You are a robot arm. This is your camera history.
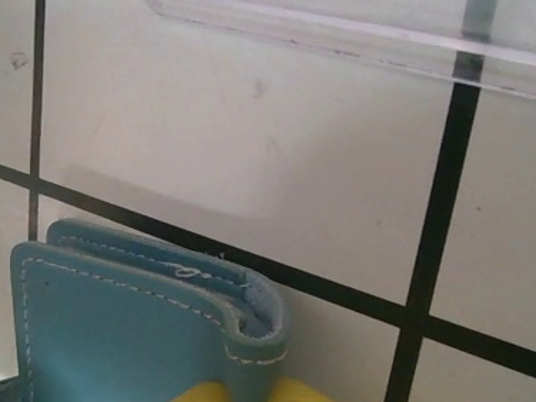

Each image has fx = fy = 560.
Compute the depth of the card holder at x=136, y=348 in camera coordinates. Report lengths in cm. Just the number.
10.3
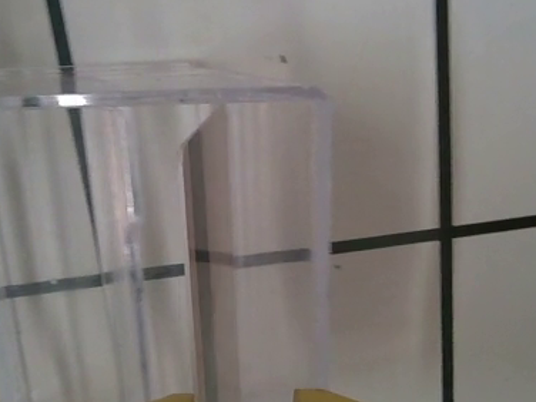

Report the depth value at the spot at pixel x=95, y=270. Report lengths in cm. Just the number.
16.2
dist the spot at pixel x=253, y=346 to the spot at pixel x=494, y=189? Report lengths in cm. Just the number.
8.4
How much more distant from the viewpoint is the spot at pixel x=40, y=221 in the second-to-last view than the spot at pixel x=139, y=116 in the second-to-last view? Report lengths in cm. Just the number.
2.3
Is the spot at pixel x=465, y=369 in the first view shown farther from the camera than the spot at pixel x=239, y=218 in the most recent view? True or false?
false
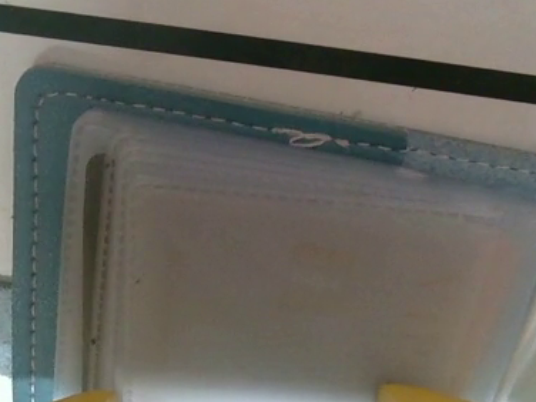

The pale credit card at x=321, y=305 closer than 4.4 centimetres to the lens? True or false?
false
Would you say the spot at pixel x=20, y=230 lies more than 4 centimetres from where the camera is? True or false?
true
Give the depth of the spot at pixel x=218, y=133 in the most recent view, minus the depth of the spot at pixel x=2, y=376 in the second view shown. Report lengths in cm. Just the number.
-8.7
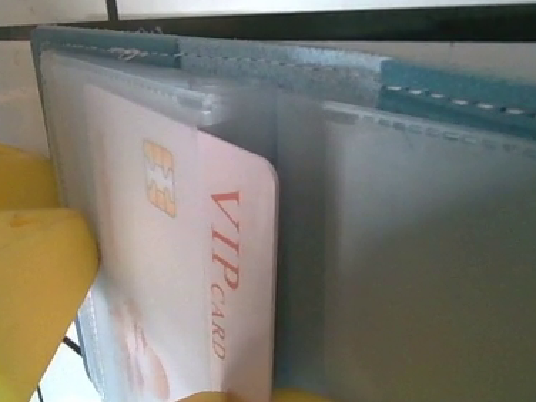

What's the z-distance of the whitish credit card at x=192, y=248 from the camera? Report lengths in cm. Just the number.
8.8
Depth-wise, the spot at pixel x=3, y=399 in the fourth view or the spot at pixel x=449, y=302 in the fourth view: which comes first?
spot at pixel x=449, y=302 in the fourth view
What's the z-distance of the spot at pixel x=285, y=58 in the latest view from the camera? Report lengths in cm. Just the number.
7.7
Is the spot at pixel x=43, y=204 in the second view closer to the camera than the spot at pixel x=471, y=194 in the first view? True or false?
false
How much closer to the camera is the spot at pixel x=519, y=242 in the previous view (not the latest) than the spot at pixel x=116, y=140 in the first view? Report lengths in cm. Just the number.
4.0
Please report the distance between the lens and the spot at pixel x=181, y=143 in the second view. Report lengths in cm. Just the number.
15.2
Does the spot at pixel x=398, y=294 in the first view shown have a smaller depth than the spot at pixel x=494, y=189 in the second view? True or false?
true
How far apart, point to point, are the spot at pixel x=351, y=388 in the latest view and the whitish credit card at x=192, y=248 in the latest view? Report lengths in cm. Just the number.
3.1
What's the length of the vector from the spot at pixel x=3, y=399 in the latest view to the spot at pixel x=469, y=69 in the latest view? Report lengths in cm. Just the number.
9.1
